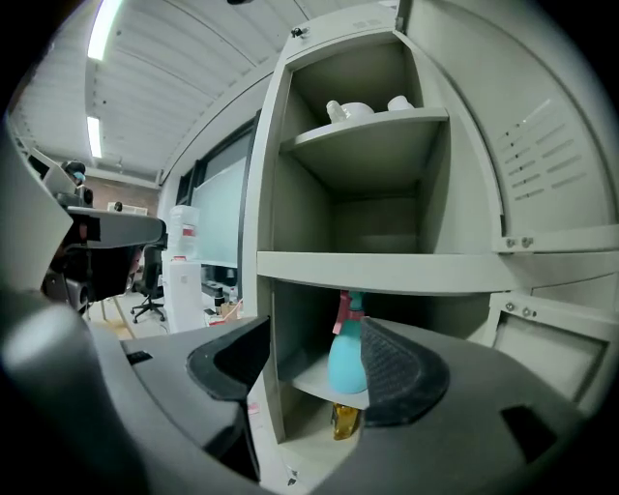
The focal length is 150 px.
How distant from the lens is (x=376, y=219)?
491mm

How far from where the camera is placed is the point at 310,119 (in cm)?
34.0

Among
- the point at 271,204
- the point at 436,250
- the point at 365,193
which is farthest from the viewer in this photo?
the point at 365,193

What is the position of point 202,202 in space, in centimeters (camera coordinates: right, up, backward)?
(-171.3, 69.3, -193.3)

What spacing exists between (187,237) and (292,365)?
1.342 m

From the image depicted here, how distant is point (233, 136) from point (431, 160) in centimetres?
244.5

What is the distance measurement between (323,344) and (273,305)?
0.799ft

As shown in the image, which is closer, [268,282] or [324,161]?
[268,282]

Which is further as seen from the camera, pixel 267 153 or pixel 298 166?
pixel 298 166

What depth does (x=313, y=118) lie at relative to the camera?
35.7 centimetres

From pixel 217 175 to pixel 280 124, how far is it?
2202 millimetres

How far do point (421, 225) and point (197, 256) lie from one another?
63.14 inches

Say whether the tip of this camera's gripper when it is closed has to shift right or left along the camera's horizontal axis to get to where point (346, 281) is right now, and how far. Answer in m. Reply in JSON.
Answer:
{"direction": "right", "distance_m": 0.037}

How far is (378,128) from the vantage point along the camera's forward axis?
18.0 centimetres

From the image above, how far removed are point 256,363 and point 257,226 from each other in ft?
0.483

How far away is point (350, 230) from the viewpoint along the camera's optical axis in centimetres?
53.3

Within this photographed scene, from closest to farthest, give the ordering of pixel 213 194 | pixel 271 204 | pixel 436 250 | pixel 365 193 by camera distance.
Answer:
pixel 271 204
pixel 436 250
pixel 365 193
pixel 213 194

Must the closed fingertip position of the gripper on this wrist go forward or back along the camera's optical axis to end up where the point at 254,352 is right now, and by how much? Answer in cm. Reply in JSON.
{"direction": "back", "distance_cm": 3.8}

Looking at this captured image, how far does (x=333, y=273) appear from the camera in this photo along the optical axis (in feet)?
0.425

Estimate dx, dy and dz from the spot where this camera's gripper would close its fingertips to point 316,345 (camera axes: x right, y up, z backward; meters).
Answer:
(0.020, -0.203, -0.228)

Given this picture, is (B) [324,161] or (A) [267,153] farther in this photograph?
(B) [324,161]

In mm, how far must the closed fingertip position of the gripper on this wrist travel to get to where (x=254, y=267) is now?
98

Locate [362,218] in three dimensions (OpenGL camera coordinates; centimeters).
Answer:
(18.5, 10.1, -51.4)

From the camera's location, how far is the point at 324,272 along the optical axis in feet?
0.438

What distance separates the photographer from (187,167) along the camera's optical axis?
2.297 m

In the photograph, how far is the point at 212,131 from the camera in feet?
5.113

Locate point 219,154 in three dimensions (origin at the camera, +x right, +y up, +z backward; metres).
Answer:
(-1.528, 1.526, -1.935)
